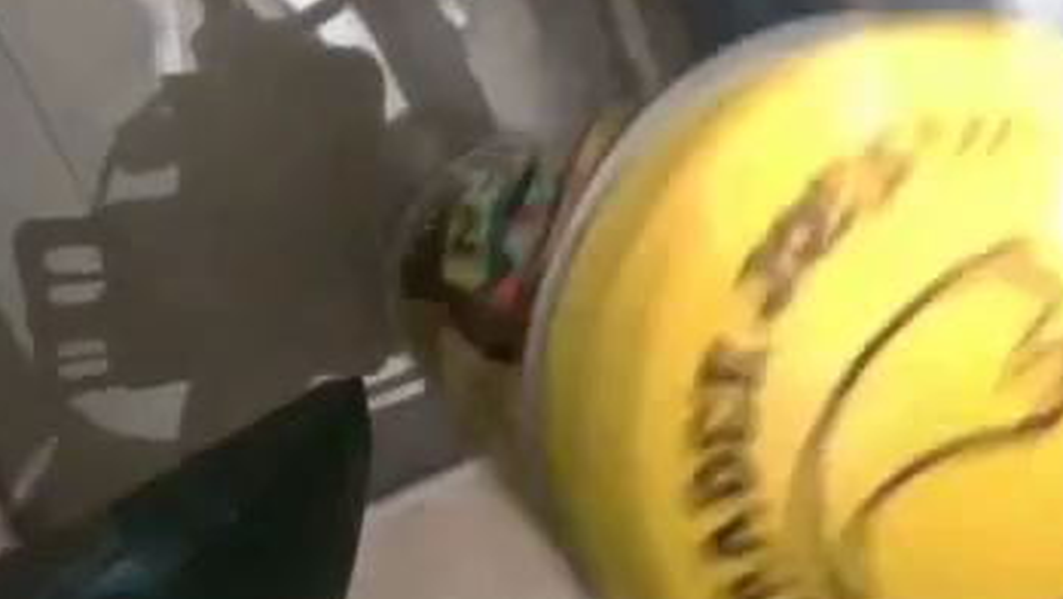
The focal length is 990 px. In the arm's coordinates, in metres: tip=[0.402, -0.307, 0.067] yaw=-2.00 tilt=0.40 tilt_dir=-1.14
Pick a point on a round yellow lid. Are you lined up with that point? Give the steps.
Round yellow lid: at (908, 356)
Spot straight below the gripper: (665, 432)
Error right in the image ≈ -0.002 m
Error up in the image ≈ 0.016 m
Image right, in the arm's axes = (cos(yaw), sin(yaw)) = (cos(-2.00), sin(-2.00)) = (-0.416, -0.909)
Image up, in the arm's axes = (-sin(yaw), cos(yaw)) = (0.909, -0.416)
Move = error right × image right + error up × image up = -0.002 × (-0.416, -0.909) + 0.016 × (0.909, -0.416) = (0.015, -0.005) m
Target = tip + move = (0.402, -0.307) + (0.015, -0.005) = (0.417, -0.312) m
Distance to move = √(0.015² + (-0.005)²) = 0.016 m
Lined up (within 0.02 m)? 0.016 < 0.02, so yes
